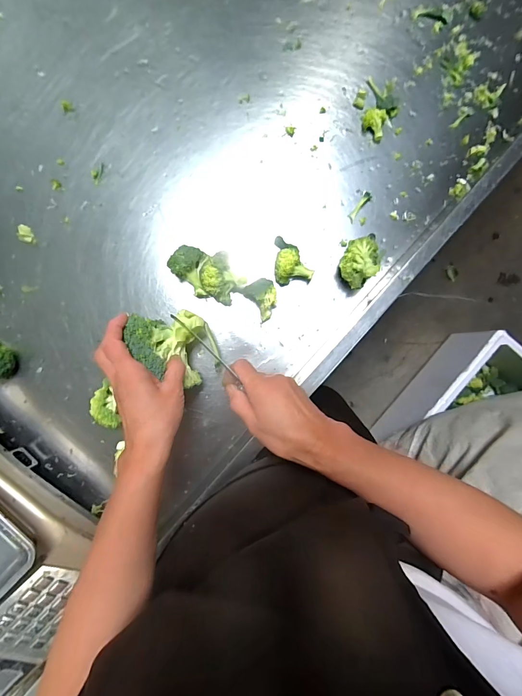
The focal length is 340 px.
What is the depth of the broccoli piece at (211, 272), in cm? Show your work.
Opposite edges: (175, 250), (231, 303)
Physical span: about 10.0 cm
Span in the image = sqrt((231 - 175)^2 + (303 - 250)^2) = 77 px
Depth = focal length * physical span / span in the image = 340 * 10.0 / 77 = 44.2 cm
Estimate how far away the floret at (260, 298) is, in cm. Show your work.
Opposite edges: (246, 285), (269, 319)
Physical span: about 5.5 cm
Span in the image = sqrt((269 - 246)^2 + (319 - 285)^2) = 41 px
Depth = focal length * physical span / span in the image = 340 * 5.5 / 41 = 45.6 cm
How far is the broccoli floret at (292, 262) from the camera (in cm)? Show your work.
Opposite edges: (280, 236), (280, 286)
Physical span: about 6.6 cm
Span in the image = 286 - 236 = 50 px
Depth = focal length * physical span / span in the image = 340 * 6.6 / 50 = 44.9 cm
